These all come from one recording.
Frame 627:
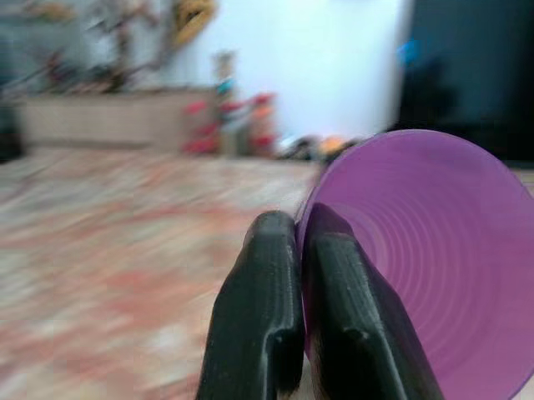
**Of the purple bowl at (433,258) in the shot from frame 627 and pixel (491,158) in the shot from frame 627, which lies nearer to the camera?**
pixel (491,158) in the shot from frame 627

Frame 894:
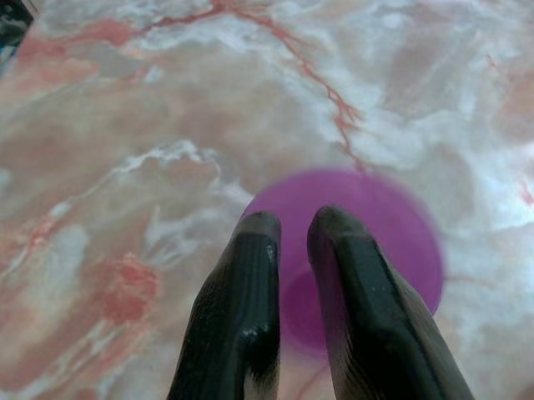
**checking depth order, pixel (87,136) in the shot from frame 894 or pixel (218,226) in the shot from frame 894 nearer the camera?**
pixel (218,226) in the shot from frame 894

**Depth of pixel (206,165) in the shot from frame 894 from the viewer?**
23.7 cm

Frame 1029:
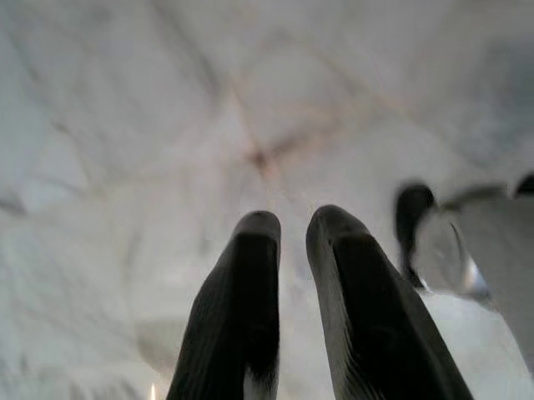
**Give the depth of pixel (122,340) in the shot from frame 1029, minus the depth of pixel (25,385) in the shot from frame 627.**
56.2 cm

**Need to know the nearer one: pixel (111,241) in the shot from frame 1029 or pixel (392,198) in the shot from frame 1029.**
pixel (392,198) in the shot from frame 1029

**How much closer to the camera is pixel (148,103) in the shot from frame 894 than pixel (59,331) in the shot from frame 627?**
6.3 cm

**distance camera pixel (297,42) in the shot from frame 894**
29.9 cm

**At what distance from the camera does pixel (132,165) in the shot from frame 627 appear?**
89.1 cm

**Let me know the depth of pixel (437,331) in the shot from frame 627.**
11.8 cm

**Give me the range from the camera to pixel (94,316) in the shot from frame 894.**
19.1 cm

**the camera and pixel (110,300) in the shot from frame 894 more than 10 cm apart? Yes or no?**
yes

